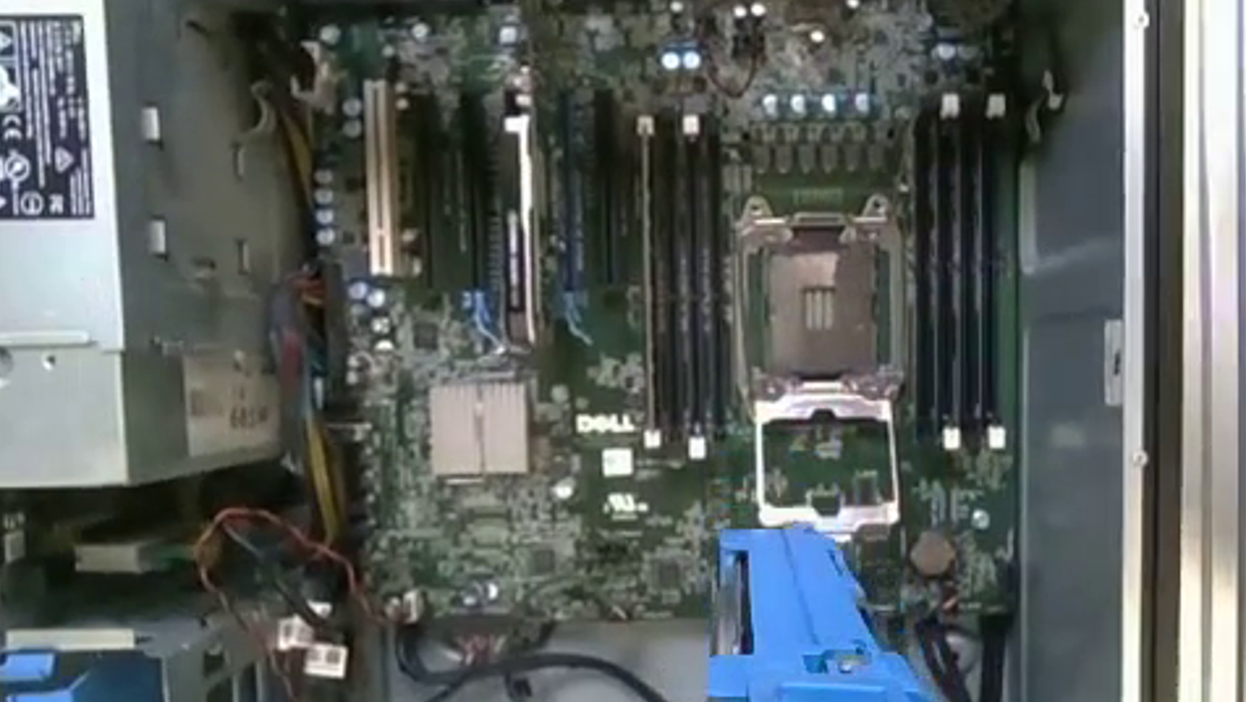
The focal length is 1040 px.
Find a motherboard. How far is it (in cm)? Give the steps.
Position in the image: (671, 247)
Edge pixels: (332, 301), (1013, 288)
Size in pixels = sqrt((1013 - 332)^2 + (301 - 288)^2) = 681 px
True size ≈ 31.7 cm
Depth = focal length * true size / size in pixels = 1040 * 31.7 / 681 = 48.4 cm
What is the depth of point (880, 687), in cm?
12.7
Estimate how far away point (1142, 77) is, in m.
0.33
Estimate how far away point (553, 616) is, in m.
0.50
